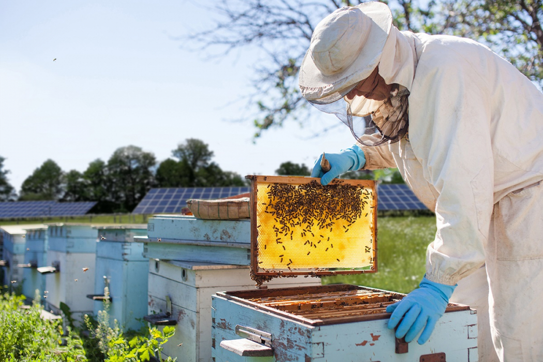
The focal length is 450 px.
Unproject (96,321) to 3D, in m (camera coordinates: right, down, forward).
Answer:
(-1.85, 1.48, 4.71)

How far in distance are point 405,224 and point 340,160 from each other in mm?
13016

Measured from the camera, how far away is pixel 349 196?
2863mm

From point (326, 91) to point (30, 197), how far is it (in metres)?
74.3

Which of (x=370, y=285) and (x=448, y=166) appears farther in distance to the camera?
(x=370, y=285)

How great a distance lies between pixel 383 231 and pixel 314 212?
31.2 ft

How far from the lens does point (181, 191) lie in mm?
22953

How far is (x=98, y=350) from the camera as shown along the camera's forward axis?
4070 mm

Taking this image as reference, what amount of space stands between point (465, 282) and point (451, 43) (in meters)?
1.37

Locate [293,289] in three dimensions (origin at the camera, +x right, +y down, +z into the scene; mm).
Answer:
(132, 655, 2684)

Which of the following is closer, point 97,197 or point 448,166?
point 448,166

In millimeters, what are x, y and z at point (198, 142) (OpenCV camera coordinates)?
(-12005, -6280, 73688)

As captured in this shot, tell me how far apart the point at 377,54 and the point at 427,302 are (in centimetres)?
112

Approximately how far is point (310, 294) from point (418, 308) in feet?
3.09

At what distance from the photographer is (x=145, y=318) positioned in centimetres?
335

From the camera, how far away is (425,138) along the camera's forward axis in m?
2.16

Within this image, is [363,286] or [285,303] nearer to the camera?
[285,303]

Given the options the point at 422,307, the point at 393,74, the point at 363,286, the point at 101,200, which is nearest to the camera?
the point at 422,307

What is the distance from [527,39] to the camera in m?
5.96

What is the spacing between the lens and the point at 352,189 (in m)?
2.88

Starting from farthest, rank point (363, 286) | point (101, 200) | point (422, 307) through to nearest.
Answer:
point (101, 200)
point (363, 286)
point (422, 307)

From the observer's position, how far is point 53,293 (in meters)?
5.55

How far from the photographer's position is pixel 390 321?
176 cm
